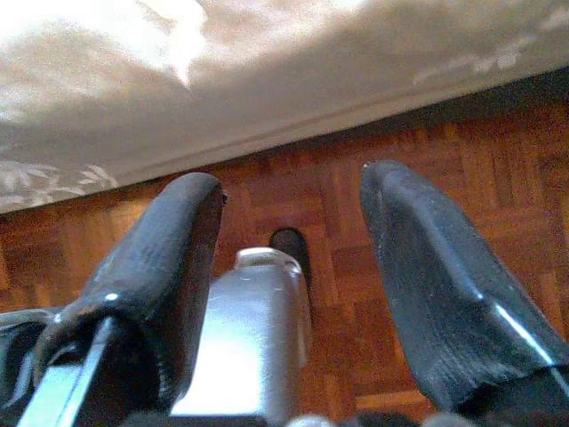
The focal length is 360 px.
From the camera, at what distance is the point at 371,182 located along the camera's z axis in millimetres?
91

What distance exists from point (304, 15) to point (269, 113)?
12.7 cm

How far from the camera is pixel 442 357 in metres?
0.06

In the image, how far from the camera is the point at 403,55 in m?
0.31

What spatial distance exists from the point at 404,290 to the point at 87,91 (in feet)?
0.98

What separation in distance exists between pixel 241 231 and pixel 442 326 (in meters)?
0.63

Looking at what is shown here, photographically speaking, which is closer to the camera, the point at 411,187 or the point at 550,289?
the point at 411,187

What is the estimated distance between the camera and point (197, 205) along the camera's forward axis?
0.248ft

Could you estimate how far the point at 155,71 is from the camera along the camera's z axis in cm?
27.8

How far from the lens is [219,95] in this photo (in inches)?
12.40

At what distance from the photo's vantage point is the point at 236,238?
0.68 meters

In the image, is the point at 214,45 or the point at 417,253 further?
the point at 214,45

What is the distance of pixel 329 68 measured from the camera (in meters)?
0.30

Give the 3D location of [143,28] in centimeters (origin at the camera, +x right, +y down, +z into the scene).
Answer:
(-10.2, -13.4, 25.7)

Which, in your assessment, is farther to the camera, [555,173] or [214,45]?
[555,173]

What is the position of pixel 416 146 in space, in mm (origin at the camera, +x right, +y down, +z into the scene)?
(239, -116, 633)

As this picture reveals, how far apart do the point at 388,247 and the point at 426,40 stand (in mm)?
278

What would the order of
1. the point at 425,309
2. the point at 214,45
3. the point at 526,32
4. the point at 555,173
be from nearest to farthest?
the point at 425,309, the point at 214,45, the point at 526,32, the point at 555,173

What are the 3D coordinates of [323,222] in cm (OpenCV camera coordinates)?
(7.5, 2.2, 66.4)

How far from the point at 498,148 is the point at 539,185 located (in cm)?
10.1

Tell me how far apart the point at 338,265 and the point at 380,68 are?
0.41 metres

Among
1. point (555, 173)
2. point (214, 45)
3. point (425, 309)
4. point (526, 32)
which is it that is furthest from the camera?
point (555, 173)

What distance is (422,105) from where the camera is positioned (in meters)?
0.43
